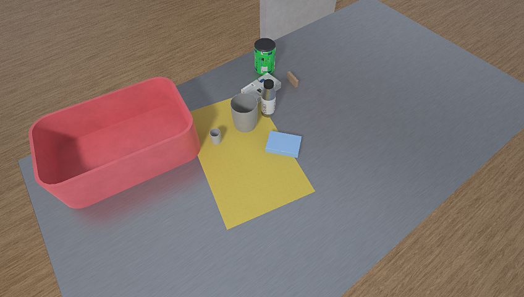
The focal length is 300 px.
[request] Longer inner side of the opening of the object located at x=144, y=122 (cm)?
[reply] 38.3
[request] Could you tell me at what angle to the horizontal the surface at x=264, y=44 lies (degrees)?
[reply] 0
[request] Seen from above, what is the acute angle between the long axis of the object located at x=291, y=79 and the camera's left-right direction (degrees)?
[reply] 60
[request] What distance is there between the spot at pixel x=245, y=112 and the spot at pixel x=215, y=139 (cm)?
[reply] 14.7
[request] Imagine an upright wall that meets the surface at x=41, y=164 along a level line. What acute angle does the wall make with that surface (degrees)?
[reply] 0
